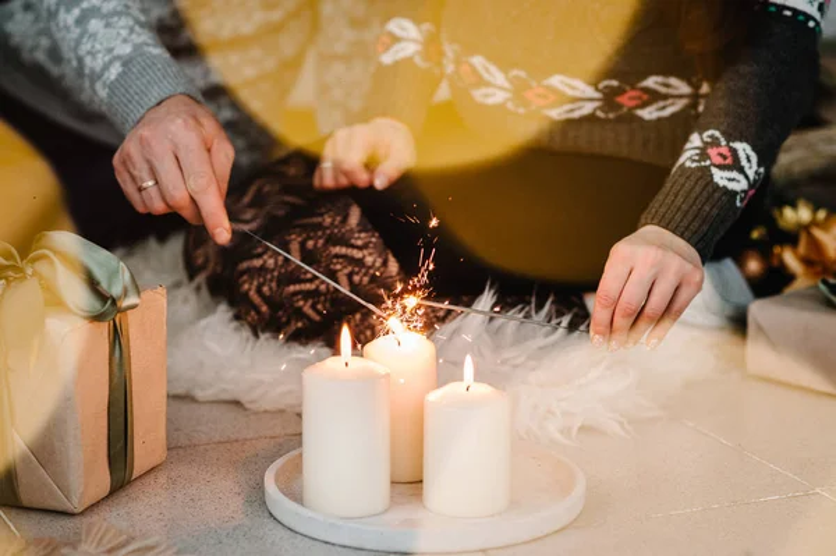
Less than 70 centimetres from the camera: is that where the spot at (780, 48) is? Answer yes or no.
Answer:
no
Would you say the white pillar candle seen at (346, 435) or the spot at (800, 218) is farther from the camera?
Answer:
Farther: the spot at (800, 218)
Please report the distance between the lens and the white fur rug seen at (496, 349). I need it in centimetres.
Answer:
The white fur rug seen at (496, 349) sits about 137.7 centimetres away.
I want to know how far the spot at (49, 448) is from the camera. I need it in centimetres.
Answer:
It's about 106.8 centimetres away.
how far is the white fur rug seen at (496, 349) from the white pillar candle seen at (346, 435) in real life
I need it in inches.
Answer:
approx 14.9 inches
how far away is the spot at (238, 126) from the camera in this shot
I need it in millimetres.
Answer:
1829 millimetres.
